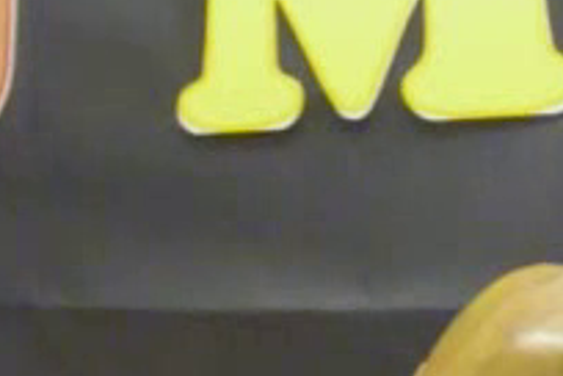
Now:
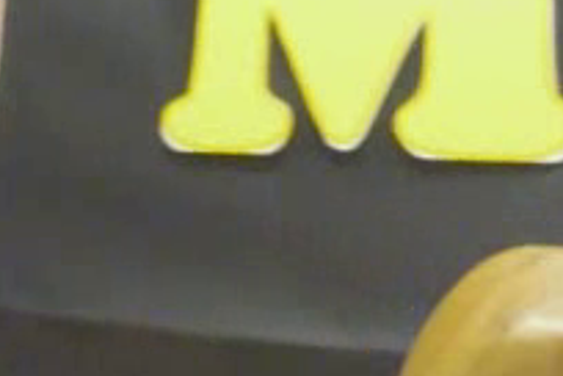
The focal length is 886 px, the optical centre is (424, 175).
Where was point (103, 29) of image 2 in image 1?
[114, 25]
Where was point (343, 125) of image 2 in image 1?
[353, 96]
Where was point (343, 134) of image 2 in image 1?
[353, 103]
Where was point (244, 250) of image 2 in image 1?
[263, 224]
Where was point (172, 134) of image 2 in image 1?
[188, 118]
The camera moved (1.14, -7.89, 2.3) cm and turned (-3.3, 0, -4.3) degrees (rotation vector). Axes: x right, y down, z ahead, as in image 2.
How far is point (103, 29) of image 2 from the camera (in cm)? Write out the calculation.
Same point in image 1: (114, 25)
Lens distortion: too large to triangulate
Estimated depth ≈ 75.3 cm
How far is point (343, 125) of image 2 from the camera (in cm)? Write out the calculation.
Same point in image 1: (353, 96)
Lens distortion: too large to triangulate
Estimated depth ≈ 73.9 cm
